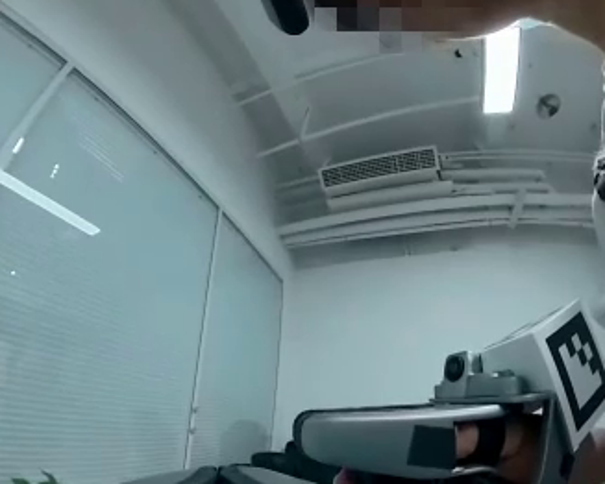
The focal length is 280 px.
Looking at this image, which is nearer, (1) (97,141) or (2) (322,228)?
(1) (97,141)

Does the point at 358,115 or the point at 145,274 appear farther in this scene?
the point at 358,115

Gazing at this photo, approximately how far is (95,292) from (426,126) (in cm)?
286.5

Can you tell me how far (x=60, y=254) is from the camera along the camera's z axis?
2.229 feet

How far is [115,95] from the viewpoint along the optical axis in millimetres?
1048

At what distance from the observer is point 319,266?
2.788 meters

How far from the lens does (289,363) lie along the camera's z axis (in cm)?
225.3

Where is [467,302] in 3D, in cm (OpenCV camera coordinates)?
(143.1, 43.1, 236.3)

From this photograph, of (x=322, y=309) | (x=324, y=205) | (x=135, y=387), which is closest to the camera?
(x=135, y=387)

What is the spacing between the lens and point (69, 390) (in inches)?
22.18

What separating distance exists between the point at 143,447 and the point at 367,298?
84.40 inches

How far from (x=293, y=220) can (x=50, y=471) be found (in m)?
2.732

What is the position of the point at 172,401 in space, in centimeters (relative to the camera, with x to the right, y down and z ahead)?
(-54.2, 68.4, 97.6)

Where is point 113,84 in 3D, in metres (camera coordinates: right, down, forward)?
(-0.767, -0.780, 1.067)

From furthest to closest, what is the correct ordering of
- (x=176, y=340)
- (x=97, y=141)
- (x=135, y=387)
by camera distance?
(x=176, y=340), (x=97, y=141), (x=135, y=387)

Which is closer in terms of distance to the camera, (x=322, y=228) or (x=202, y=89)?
(x=202, y=89)

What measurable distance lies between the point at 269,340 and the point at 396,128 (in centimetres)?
218.3

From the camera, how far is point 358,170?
2.287 m

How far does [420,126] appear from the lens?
2627mm

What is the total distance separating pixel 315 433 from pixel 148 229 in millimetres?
1206

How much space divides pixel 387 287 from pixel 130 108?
2.308m

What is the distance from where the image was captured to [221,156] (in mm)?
1884

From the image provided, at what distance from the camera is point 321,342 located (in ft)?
7.655
